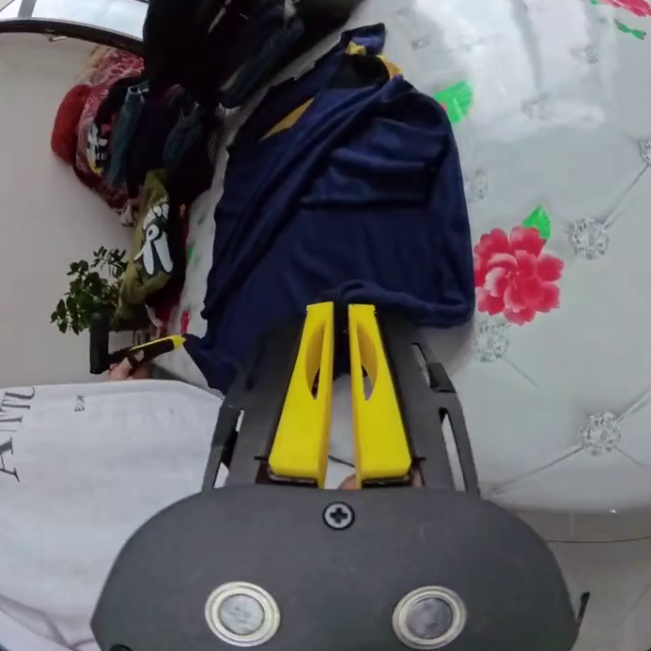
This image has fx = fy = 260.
Input: Would you say pixel (387,457) sits under 10 cm away from the camera? (Y/N)
Output: Y
Input: Calculate the distance from pixel (477,360) to pixel (286,286).
Output: 27.1 cm
Input: how much further is pixel (131,170) than pixel (477,360) from the cam
Output: 46.7 cm
Input: need distance pixel (281,219) to pixel (131,170)
Output: 74.8 cm
Input: I want to know how far pixel (229,269) is from the camera.
Output: 49.7 cm
Input: Guess how far pixel (281,219) is from the lens.
Output: 39.4 cm
Input: Q: distance between pixel (229,269) and pixel (463,144)?
Output: 44.9 cm
Input: Figure out whether pixel (463,144) or pixel (286,286) is nearer the camera.
Output: pixel (463,144)
